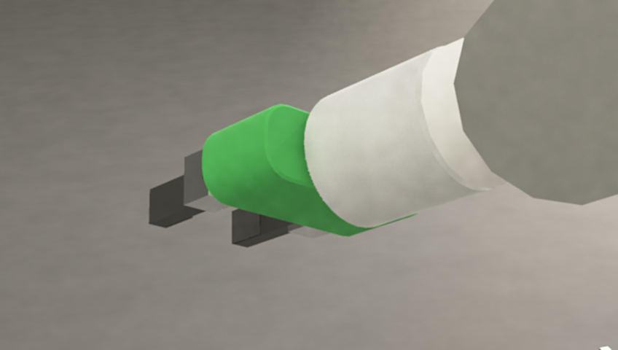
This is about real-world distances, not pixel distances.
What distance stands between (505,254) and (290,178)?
0.72 m

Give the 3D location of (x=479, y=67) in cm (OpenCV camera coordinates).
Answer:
(6.9, -4.4, 48.4)

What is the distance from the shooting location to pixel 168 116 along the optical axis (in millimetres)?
1835

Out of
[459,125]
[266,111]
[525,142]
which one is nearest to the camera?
[525,142]

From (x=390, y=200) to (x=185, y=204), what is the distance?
4.72 inches

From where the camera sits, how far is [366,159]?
558 mm

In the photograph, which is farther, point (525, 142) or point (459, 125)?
point (459, 125)

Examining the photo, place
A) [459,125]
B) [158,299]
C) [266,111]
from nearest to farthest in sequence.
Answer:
1. [459,125]
2. [266,111]
3. [158,299]

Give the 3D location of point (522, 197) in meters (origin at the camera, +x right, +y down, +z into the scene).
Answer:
(0.255, 0.027, 1.428)

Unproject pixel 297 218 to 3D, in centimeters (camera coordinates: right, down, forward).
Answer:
(-0.6, 2.3, 63.3)

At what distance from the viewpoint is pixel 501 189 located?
1455 mm

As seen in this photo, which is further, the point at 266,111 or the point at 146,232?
the point at 146,232

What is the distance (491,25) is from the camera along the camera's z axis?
1.560 feet

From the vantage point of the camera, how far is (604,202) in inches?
55.13

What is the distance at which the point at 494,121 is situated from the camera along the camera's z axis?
487 mm

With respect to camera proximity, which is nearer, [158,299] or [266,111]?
[266,111]

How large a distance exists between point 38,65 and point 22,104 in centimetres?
28.1

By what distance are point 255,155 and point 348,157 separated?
46mm

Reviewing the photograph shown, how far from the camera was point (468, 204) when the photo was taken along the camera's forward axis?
141.1cm

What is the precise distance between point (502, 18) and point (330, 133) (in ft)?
0.42

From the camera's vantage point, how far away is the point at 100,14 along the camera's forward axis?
2676mm

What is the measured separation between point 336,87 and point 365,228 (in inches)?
52.23

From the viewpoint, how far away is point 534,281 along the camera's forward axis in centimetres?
119.3
